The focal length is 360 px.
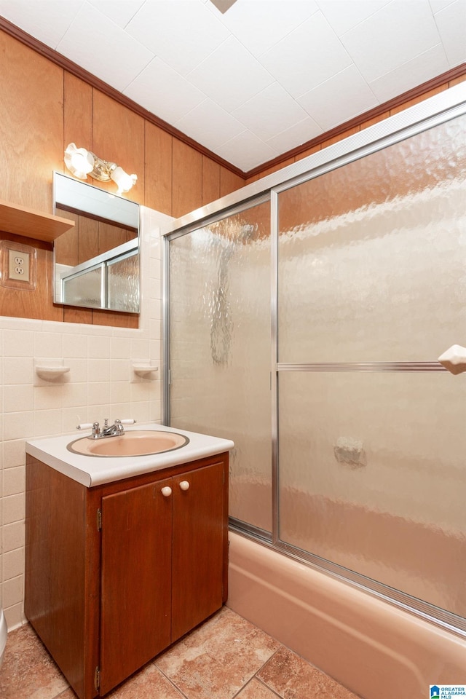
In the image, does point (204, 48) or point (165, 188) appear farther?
point (165, 188)

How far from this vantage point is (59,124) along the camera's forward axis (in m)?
1.64

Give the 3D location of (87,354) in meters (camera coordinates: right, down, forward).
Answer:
(-0.70, 0.03, 1.70)

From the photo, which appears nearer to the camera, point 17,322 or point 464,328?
point 464,328

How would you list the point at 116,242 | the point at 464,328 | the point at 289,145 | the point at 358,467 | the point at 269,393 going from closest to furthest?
the point at 464,328
the point at 358,467
the point at 269,393
the point at 116,242
the point at 289,145

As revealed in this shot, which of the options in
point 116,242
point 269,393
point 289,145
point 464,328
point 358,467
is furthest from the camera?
point 289,145

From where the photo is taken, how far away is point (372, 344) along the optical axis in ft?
4.05

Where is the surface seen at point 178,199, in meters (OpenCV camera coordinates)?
(-0.34, -0.92, 2.20)

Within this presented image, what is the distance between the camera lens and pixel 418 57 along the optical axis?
1.65m

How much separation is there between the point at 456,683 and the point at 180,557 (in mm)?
885

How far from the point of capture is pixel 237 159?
2490 millimetres

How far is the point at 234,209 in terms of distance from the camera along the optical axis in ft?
5.71

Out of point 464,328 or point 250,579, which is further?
point 250,579

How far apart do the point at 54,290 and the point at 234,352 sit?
0.86m

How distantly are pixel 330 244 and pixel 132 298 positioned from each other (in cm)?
107

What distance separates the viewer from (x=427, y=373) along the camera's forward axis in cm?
112

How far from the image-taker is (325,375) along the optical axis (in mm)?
1354

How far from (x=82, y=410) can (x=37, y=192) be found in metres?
1.00

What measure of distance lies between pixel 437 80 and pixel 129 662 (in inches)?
109

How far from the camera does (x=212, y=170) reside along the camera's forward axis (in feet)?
7.97

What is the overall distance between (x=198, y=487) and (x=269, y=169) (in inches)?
86.1

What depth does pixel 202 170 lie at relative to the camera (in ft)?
7.73

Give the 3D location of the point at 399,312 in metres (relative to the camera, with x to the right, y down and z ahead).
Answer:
(0.55, -0.12, 1.17)
